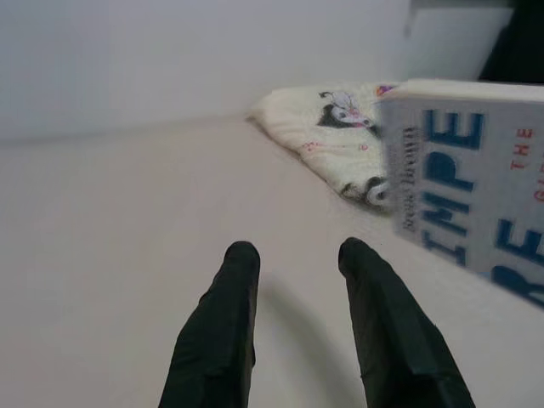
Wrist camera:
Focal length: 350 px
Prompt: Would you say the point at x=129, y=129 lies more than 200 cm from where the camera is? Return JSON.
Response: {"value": false}

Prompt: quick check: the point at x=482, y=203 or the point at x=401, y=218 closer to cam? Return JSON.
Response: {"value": "point at x=482, y=203"}

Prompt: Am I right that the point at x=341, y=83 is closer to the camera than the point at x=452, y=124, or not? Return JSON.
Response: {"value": false}

